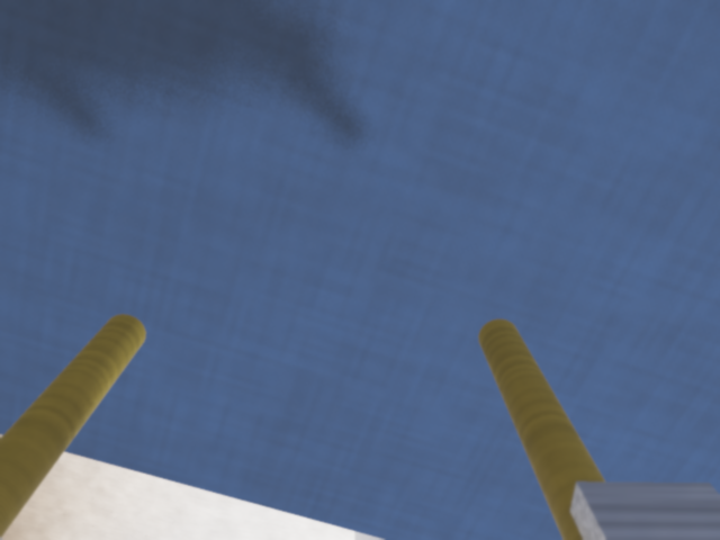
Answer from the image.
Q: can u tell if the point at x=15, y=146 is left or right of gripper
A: left
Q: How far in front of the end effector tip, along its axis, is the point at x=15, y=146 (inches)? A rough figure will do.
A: 4 in
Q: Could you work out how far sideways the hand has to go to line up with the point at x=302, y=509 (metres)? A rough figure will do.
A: left: 0.02 m
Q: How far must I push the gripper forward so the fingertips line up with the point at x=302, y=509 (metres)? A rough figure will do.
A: 0.10 m
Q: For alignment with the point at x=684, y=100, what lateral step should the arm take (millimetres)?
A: right: 142 mm
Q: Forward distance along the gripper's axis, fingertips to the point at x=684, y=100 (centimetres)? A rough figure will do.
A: 10 cm
